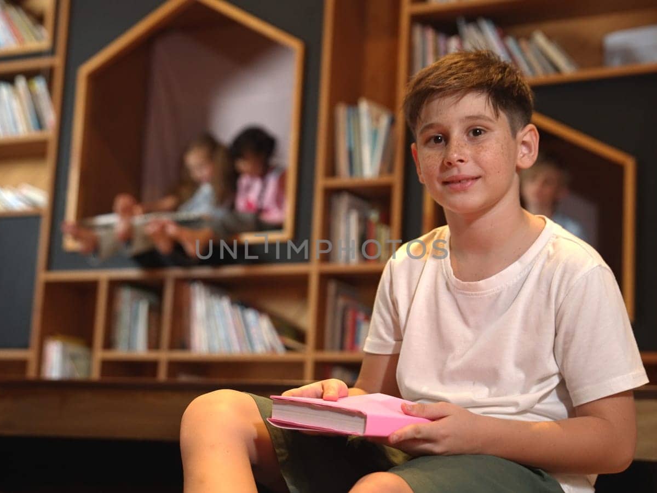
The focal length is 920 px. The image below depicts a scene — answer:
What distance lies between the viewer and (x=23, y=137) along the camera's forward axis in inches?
159

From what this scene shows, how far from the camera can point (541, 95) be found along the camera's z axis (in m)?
3.15

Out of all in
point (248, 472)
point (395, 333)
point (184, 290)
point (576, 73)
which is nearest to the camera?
point (248, 472)

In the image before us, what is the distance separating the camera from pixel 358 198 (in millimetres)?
3490

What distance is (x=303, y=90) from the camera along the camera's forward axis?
3.58 meters

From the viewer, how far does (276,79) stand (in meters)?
3.90

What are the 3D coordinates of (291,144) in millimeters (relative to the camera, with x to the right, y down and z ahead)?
(-141, -389, 3524)

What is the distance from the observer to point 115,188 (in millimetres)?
4140

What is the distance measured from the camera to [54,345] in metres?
3.82

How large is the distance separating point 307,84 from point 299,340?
0.99 meters

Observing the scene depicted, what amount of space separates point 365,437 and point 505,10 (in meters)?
2.56

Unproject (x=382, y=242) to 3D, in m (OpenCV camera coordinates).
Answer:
(0.20, -0.01, 3.37)

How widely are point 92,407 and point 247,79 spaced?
6.63 feet

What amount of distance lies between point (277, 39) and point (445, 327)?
2645 millimetres

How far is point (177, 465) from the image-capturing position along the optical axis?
252 cm

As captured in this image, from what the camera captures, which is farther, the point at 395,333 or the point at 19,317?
the point at 19,317

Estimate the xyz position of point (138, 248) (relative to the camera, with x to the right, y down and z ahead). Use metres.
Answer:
(-0.74, 0.01, 3.61)

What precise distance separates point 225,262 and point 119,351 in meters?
0.57

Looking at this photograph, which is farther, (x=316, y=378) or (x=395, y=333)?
(x=316, y=378)

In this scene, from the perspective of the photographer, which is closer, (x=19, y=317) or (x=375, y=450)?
(x=375, y=450)

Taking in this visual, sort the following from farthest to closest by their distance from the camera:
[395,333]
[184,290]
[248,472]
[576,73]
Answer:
[184,290]
[576,73]
[395,333]
[248,472]

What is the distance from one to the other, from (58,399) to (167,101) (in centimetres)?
205

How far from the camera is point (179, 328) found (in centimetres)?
366
